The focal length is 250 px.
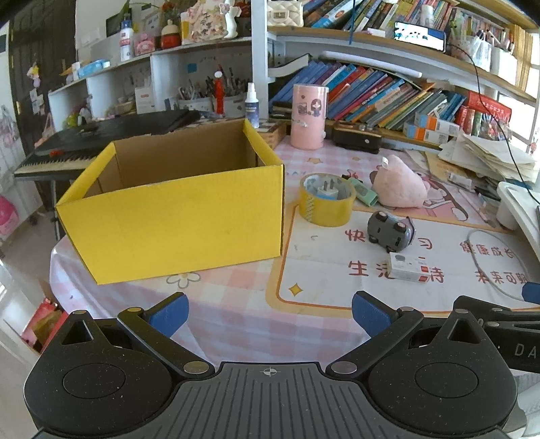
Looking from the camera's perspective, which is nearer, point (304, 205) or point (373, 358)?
point (373, 358)

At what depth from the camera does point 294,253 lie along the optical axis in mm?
307

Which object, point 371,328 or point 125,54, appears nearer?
point 371,328

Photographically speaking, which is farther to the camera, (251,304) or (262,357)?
(262,357)

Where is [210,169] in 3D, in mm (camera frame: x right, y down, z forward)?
(-107, -109, 420)

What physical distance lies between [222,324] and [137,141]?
317mm

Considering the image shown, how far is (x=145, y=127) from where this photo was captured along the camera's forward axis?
686 mm

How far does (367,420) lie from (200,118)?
0.863m

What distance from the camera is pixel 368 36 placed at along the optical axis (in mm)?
484

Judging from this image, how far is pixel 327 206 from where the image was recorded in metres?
0.332

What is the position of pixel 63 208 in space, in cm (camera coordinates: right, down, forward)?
(-20.6, -2.3, 18.5)

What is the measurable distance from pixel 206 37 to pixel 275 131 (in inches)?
14.52

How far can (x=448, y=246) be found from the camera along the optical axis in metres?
0.315

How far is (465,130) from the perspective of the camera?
24.06 inches

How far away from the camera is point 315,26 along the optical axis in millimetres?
529

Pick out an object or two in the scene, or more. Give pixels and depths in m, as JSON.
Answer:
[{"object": "tape roll", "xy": [326, 199], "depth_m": 0.330}, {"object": "box", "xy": [176, 216], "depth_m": 0.229}, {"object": "small carton", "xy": [408, 270], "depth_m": 0.261}]

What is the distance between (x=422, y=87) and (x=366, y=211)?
0.583m

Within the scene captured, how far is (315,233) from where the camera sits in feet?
1.111
